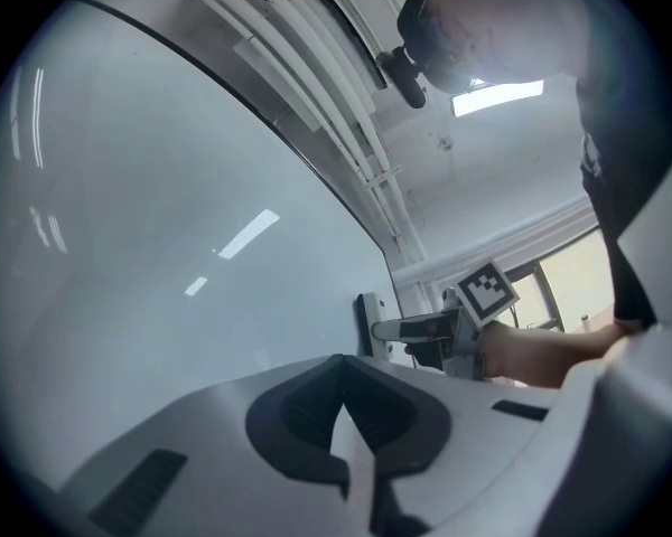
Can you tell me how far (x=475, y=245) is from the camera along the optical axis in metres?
1.41

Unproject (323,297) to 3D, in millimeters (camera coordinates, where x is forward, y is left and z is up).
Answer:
(208, 16, -36)

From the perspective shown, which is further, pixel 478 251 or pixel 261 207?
pixel 478 251

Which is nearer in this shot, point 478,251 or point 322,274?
point 322,274

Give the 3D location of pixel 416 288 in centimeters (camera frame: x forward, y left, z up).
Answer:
(196.1, -99.3, -24.2)

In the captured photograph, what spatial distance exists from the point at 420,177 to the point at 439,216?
0.64 meters

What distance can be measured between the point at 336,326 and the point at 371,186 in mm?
1614

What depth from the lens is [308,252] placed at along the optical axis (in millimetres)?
217

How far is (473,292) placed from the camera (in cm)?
15.7

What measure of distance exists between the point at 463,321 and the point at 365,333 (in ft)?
0.46

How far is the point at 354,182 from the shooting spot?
2.05m

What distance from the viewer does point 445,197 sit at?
2.13 m

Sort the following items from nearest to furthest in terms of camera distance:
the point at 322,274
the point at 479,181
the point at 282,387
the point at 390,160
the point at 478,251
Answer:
the point at 282,387
the point at 322,274
the point at 478,251
the point at 390,160
the point at 479,181

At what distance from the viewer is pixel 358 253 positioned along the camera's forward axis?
0.40 m

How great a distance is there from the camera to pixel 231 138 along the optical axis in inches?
6.09

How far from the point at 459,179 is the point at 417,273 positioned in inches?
69.79

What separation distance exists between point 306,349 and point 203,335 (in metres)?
0.09

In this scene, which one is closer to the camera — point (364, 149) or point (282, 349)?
point (282, 349)

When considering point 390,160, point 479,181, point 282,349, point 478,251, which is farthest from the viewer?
point 479,181

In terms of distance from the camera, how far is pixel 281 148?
0.831 feet

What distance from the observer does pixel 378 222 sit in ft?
8.38

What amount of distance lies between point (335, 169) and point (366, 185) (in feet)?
1.57

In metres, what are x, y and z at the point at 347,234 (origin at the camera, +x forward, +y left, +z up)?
(0.378, -0.026, 0.078)
